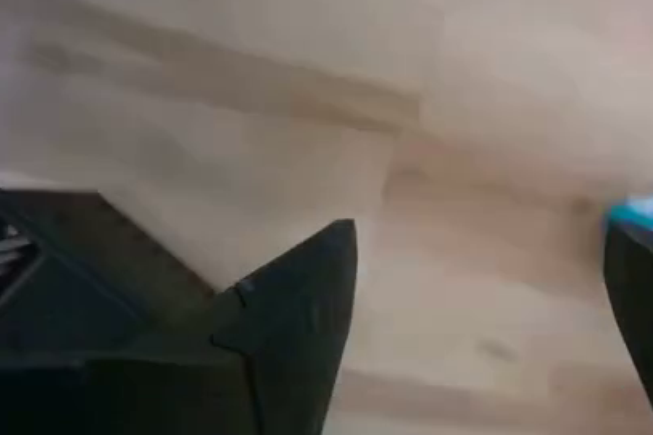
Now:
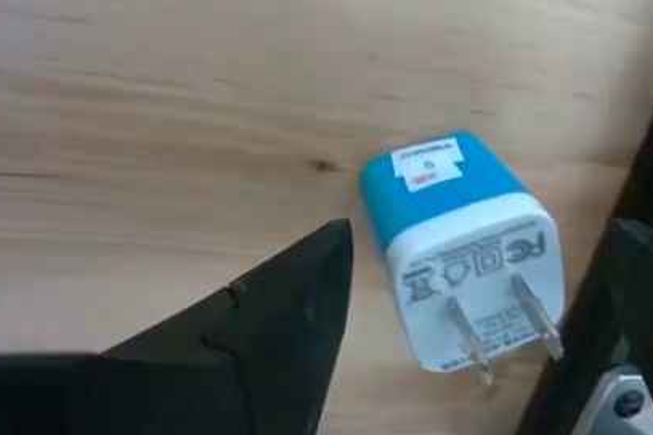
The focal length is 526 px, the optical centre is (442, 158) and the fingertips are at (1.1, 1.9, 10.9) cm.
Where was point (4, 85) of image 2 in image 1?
[423, 141]
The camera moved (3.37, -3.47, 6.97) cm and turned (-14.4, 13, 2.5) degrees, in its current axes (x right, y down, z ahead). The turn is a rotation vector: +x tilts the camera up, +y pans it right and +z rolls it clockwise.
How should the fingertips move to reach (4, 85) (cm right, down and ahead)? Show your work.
In image 1: (423, 141)
Lens distortion: small
With the camera's turn undone = (423, 141) rotated by (14.4, -13, -2.5) degrees = (292, 5)
Shift in x = 292 − 4 = 288 px
Pixels from centre = 292 − 442 = -150 px
Depth = (focal length × move right − pixels from centre × move ahead) ÷ shift = (526 × 3.37 − (-150) × 6.97) ÷ 288 = (1772.62 − (-1045.5)) ÷ 288 = 2818.12 ÷ 288 = 9.8 cm
Right of the camera ≈ -8.3 cm
Down from the camera ≈ -1.4 cm
Offset = (right, down, depth) − fingertips = (-8.3, -1.4, 9.8) − (1.1, 1.9, 10.9) = (-9.4, -3.3, -1.1) cm
If I closed now, would that point be between the fingertips? no
